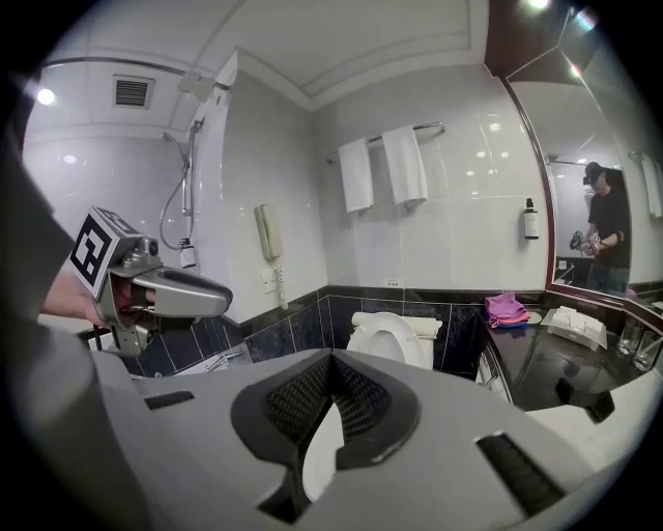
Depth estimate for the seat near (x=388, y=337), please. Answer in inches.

Looks like 23.6 in.

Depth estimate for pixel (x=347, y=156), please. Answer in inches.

Looks like 26.3 in.

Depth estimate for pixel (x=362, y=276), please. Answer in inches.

Looks like 32.9 in.

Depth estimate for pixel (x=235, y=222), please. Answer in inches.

Looks like 19.6 in.

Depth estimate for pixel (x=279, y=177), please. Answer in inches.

Looks like 25.5 in.

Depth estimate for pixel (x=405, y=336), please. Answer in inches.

Looks like 22.1 in.

